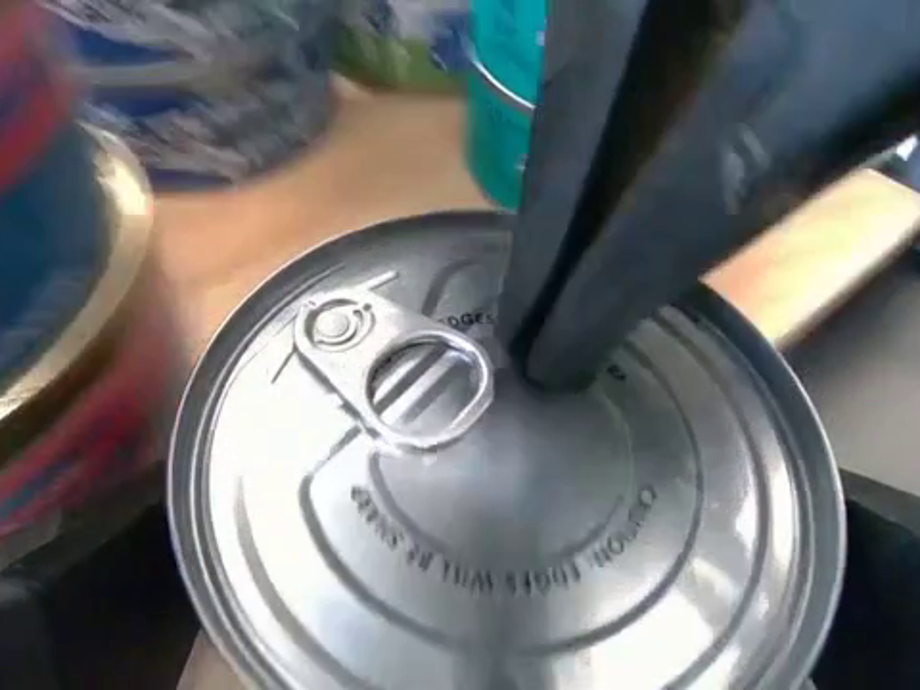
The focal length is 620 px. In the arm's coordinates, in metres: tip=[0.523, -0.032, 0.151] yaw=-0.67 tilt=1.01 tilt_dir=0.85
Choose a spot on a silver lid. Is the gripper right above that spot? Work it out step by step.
Silver lid: pixel (508, 501)
Spot straight below the gripper: (484, 458)
Gap right in the image ≈ -0.001 m
Gap up in the image ≈ -0.019 m
Image right, in the arm's axes = (cos(yaw), sin(yaw)) = (cos(-0.67), sin(-0.67)) = (0.784, -0.621)
Image up, in the arm's axes = (-sin(yaw), cos(yaw)) = (0.621, 0.784)
Move = gap right · image right + gap up · image up = -0.001 · (0.784, -0.621) + (-0.019) · (0.621, 0.784) = (-0.013, -0.014) m
New position = tip + move = (0.523, -0.032) + (-0.013, -0.014) = (0.510, -0.046) m
Length of the move = √((-0.013)² + (-0.014)²) = 0.019 m
Lined up (within 0.02 m)? 0.019 < 0.02, so yes
